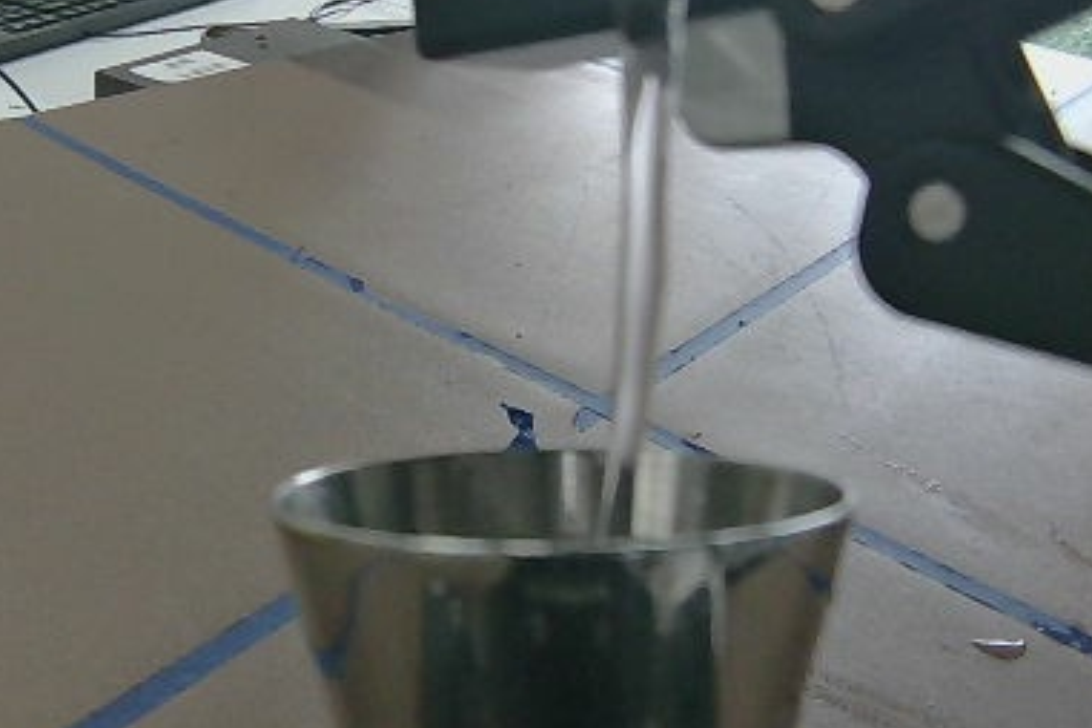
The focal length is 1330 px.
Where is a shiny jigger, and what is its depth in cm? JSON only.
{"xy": [568, 703], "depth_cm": 10.9}
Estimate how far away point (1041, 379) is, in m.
0.589
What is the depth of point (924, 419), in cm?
54.7
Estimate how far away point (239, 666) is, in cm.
38.0
